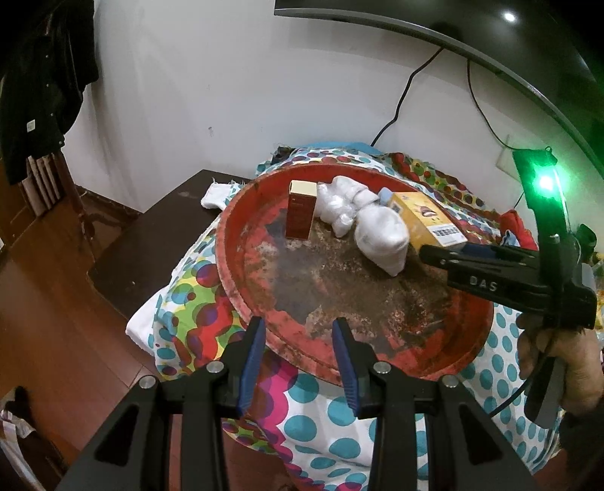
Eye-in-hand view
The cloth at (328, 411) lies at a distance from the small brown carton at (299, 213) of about 19.0 cm.
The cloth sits 14.9 cm from the camera.
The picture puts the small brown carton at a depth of 24.1 cm.
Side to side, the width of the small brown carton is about 2.7 cm.
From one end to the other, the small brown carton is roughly 6.7 cm.
